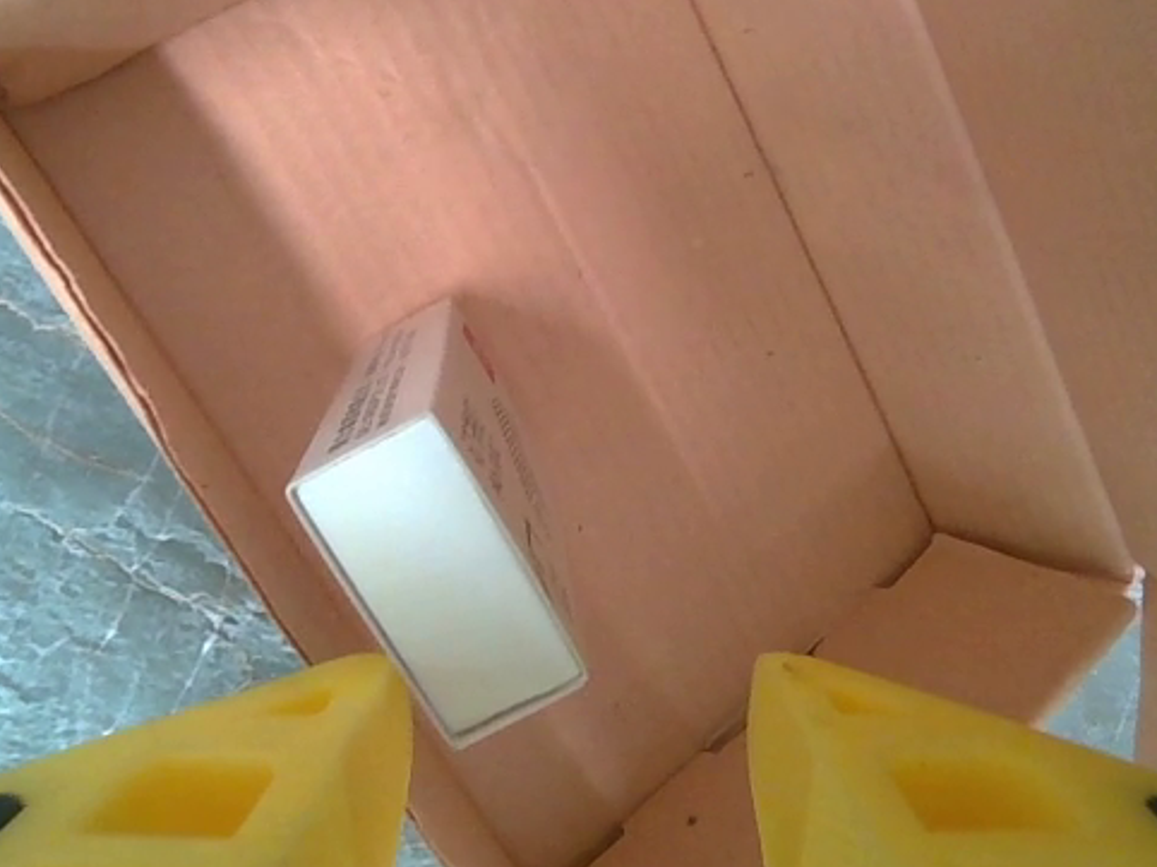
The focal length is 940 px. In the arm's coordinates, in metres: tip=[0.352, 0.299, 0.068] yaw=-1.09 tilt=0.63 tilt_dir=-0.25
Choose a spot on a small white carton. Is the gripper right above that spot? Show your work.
Small white carton: pixel (438, 555)
Spot straight below the gripper: (582, 695)
Gap right in the picture: about -0.016 m
Gap up in the picture: about 0.016 m
Picture right, in the arm's axes = (cos(yaw), sin(yaw)) = (cos(-1.09), sin(-1.09)) = (0.462, -0.887)
Picture up, in the arm's axes = (-sin(yaw), cos(yaw)) = (0.887, 0.462)
Move = gap right * picture right + gap up * picture up = -0.016 * (0.462, -0.887) + 0.016 * (0.887, 0.462) = (0.007, 0.022) m
Target = tip + move = (0.352, 0.299) + (0.007, 0.022) = (0.359, 0.321) m
Distance to move = sqrt(0.007^2 + 0.022^2) = 0.023 m
Lined up (within 0.02 m)? 0.023 >= 0.02, so no
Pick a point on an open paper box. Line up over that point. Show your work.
Open paper box: pixel (522, 159)
Spot straight below the gripper: (582, 695)
Gap right in the picture: about 0.014 m (as if seen from straight overhead; perspective puts the point's pixel left of the landing spot)
Gap up in the picture: about 0.064 m
Picture right, in the arm's axes = (cos(yaw), sin(yaw)) = (cos(-1.09), sin(-1.09)) = (0.462, -0.887)
Picture up, in the arm's axes = (-sin(yaw), cos(yaw)) = (0.887, 0.462)
Move = gap right * picture right + gap up * picture up = 0.014 * (0.462, -0.887) + 0.064 * (0.887, 0.462) = (0.063, 0.017) m
Target = tip + move = (0.352, 0.299) + (0.063, 0.017) = (0.415, 0.316) m
Distance to move = sqrt(0.063^2 + 0.017^2) = 0.065 m
Lined up to begin with (within 0.02 m)? 0.065 >= 0.02, so no
